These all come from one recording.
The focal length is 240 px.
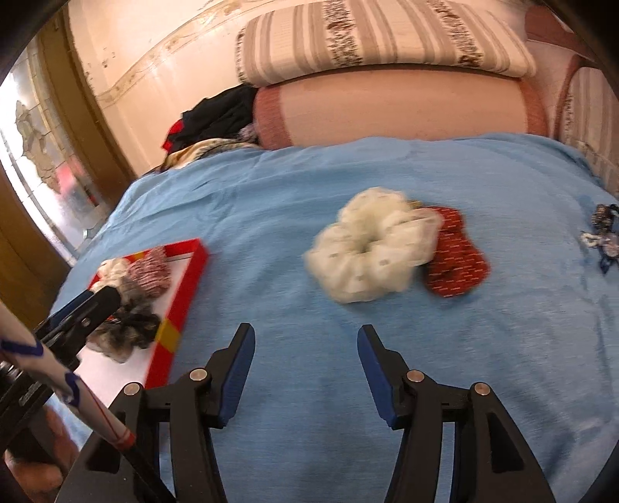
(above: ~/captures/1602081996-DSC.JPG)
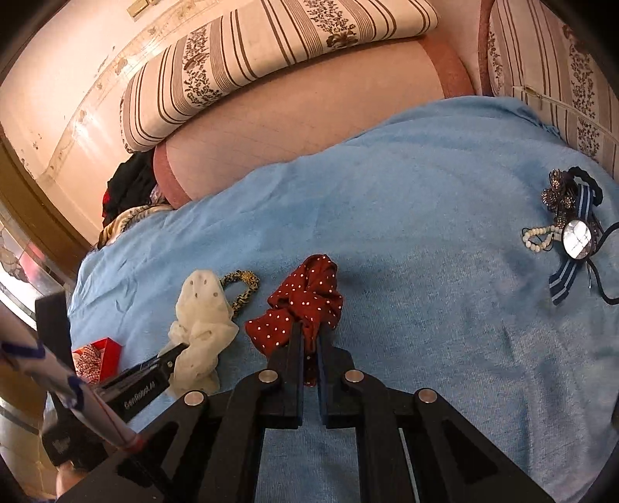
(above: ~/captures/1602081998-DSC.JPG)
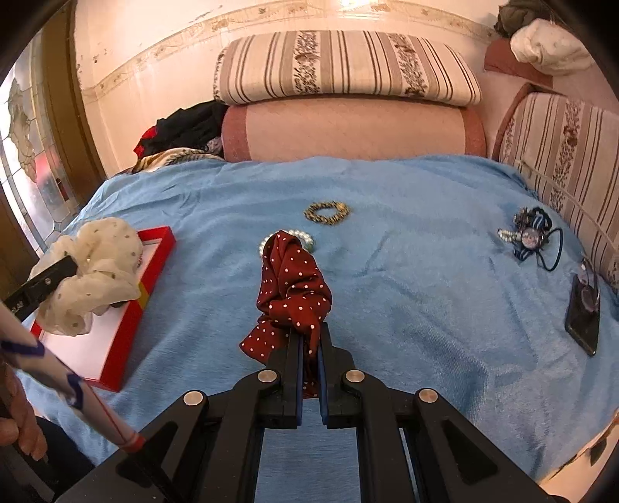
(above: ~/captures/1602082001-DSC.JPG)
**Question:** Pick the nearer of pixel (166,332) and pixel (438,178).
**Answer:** pixel (166,332)

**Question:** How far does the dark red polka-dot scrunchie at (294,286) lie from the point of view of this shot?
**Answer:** 12.3cm

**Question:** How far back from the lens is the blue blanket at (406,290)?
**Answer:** 24.5cm

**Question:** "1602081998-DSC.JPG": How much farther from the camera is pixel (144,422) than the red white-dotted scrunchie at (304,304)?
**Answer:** 6.5cm

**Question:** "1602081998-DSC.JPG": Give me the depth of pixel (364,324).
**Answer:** 17.5cm

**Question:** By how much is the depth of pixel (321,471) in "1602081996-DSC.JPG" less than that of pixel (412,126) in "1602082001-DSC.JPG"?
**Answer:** 39.0cm

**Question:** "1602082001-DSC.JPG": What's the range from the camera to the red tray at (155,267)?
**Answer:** 28.3cm

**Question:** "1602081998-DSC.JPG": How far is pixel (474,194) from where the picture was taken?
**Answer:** 19.6cm

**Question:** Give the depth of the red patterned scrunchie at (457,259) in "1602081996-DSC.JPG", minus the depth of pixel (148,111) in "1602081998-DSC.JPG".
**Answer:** -17.2cm

